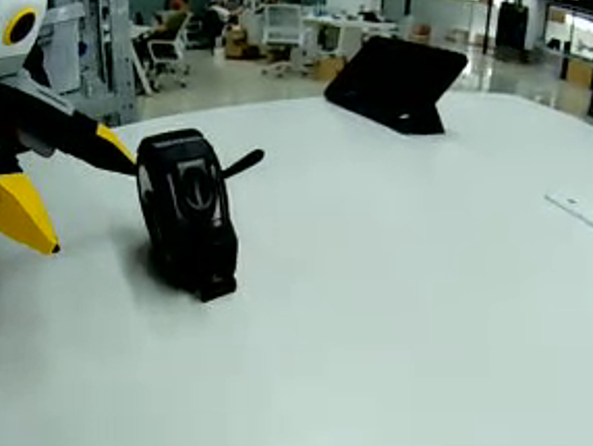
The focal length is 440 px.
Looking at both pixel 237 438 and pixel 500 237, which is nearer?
pixel 237 438

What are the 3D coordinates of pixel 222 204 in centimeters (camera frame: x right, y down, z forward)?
(-4.3, -1.1, 25.5)

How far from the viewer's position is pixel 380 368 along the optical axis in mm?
213

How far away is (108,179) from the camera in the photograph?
41.1 cm

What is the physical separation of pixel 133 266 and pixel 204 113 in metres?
0.385

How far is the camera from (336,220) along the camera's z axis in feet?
1.139

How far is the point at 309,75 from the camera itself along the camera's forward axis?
405.1 cm

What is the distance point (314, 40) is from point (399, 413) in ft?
14.342

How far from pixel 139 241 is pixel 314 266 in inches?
5.09

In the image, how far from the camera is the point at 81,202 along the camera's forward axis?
368 mm

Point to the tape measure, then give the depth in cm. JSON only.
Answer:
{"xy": [187, 210], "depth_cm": 24.6}

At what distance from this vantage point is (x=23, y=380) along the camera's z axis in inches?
7.38

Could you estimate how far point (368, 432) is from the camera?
0.178m

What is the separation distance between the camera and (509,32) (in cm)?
486.7

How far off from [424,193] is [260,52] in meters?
4.419

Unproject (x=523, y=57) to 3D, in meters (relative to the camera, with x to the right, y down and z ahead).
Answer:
(2.879, -2.193, 4.819)

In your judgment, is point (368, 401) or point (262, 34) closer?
point (368, 401)

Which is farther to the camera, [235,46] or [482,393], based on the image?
[235,46]
